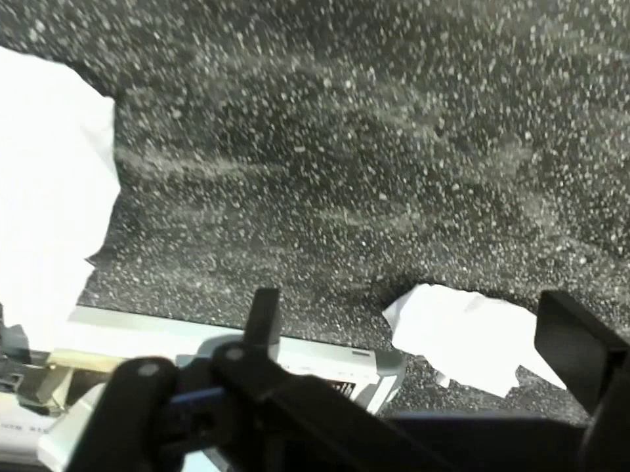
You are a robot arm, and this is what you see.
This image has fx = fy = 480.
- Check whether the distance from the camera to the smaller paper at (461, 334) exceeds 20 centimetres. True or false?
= True
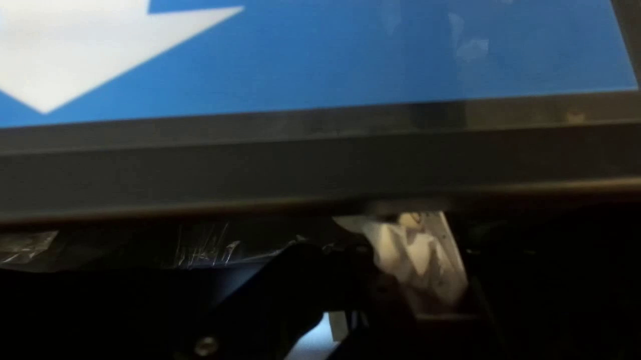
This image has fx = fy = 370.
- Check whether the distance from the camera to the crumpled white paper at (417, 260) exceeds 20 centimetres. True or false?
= False
